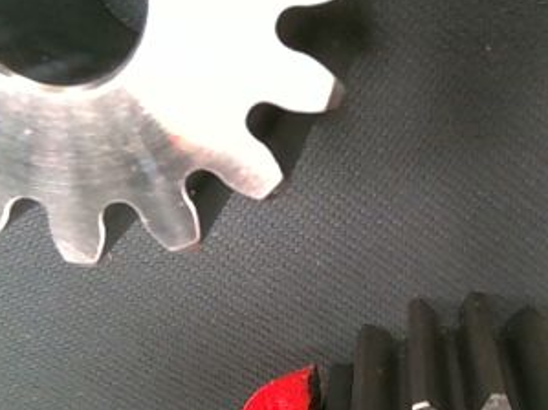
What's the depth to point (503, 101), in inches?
3.5 in or so.
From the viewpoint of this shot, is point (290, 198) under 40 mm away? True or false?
false
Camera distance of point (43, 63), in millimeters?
It's about 70 mm away.
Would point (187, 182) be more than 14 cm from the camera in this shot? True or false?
false
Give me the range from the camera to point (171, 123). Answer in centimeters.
Looks like 6.6 cm.
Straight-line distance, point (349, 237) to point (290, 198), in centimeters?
About 1.0 cm.
